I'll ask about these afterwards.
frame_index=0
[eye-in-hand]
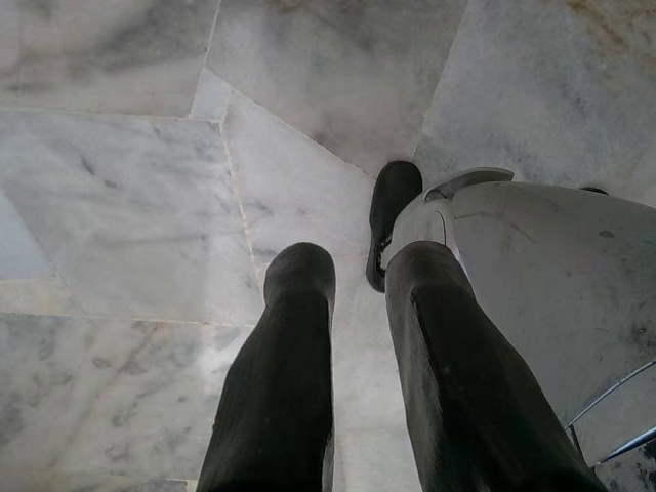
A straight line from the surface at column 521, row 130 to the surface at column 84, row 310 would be 71.6cm long.
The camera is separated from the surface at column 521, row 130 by 57.2cm.
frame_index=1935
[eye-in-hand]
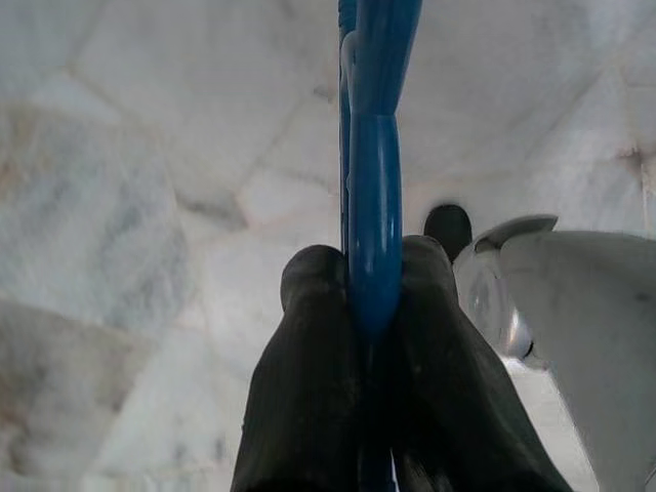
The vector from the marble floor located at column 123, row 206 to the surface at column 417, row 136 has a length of 45.9cm.
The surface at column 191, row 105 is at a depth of 60.2cm.
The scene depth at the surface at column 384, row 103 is 6.6cm.
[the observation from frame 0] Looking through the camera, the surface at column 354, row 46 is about 54.6cm away.
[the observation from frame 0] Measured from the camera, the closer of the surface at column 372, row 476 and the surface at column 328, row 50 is the surface at column 328, row 50.
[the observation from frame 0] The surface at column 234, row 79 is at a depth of 55.8cm.
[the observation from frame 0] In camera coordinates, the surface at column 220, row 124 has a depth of 57.3cm.
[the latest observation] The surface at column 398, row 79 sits 6.5cm from the camera.
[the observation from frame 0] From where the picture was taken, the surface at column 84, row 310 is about 64.7cm away.
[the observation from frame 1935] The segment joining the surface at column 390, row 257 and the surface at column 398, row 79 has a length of 2.9cm.
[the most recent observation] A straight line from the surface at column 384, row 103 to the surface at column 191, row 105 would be 60.9cm long.
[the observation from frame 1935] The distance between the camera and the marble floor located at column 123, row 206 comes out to 63.1cm.
